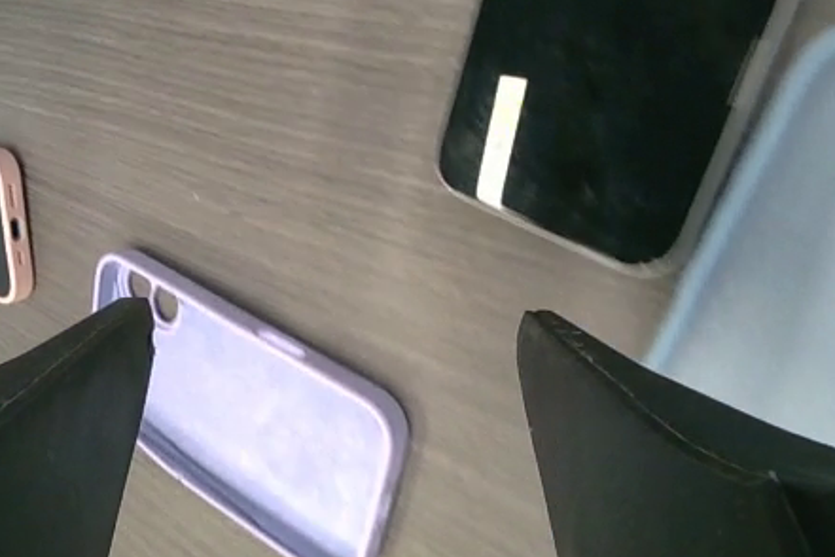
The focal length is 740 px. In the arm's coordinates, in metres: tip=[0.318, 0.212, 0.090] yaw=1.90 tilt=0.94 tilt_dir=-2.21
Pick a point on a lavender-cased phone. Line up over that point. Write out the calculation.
Lavender-cased phone: pixel (294, 444)
Spot straight below the gripper: (498, 270)
Gap right in the image ≈ -0.076 m
Gap up in the image ≈ -0.073 m
Image right, in the arm's axes = (cos(yaw), sin(yaw)) = (cos(1.90), sin(1.90)) = (-0.323, 0.946)
Image up, in the arm's axes = (-sin(yaw), cos(yaw)) = (-0.946, -0.323)
Move = gap right × image right + gap up × image up = -0.076 × (-0.323, 0.946) + (-0.073) × (-0.946, -0.323) = (0.094, -0.048) m
New position = tip + move = (0.318, 0.212) + (0.094, -0.048) = (0.412, 0.164) m
Distance to move = √(0.094² + (-0.048)²) = 0.106 m
Lined up already (within 0.02 m)? 0.106 ≥ 0.02, so no
